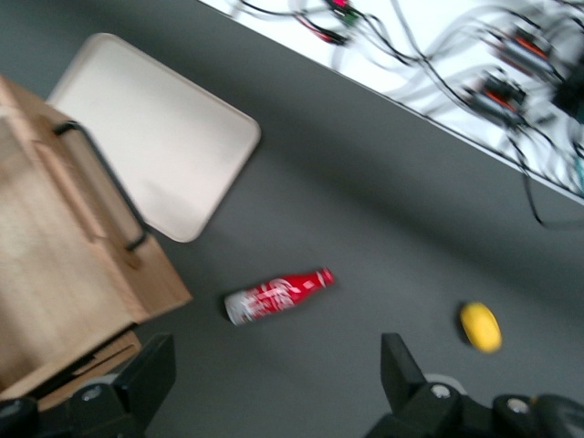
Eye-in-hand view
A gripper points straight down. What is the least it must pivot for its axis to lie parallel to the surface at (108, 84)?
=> 90°.
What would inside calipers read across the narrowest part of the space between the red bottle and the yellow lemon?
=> 23.2 centimeters.
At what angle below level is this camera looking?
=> 86°.
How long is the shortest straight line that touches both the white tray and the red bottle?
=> 12.6 centimeters.
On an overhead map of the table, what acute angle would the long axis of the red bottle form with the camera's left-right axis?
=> 20°.
